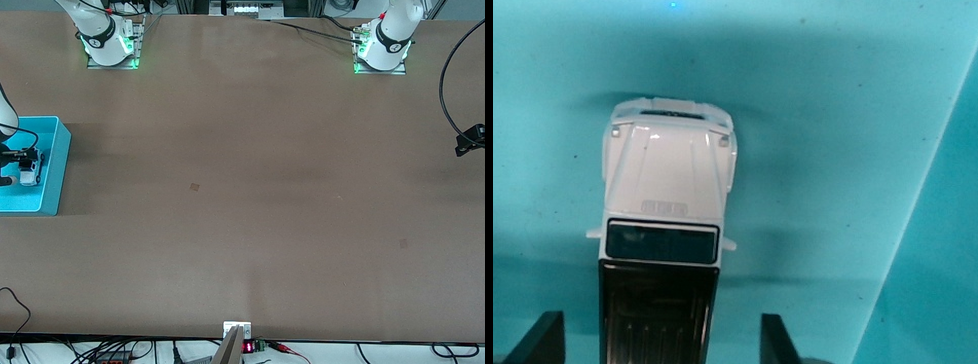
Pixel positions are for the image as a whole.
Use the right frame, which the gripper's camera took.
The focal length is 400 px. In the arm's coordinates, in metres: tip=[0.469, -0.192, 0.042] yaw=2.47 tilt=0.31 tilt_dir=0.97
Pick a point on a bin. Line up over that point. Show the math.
Bin: at (516, 91)
Going straight down, the gripper lands at: (665, 329)
Error right in the picture ≈ -0.059 m
Error up in the picture ≈ 0.090 m
Picture right, in the arm's axes = (cos(yaw), sin(yaw)) = (cos(2.47), sin(2.47)) = (-0.783, 0.622)
Picture up, in the arm's axes = (-sin(yaw), cos(yaw)) = (-0.622, -0.783)
Move = error right × picture right + error up × picture up = -0.059 × (-0.783, 0.622) + 0.090 × (-0.622, -0.783) = (-0.010, -0.107) m
Goal = tip + move = (0.469, -0.192) + (-0.010, -0.107) = (0.459, -0.299) m
Distance to move = √((-0.010)² + (-0.107)²) = 0.107 m
Lined up before the move (within 0.02 m)? 0.107 ≥ 0.02, so no
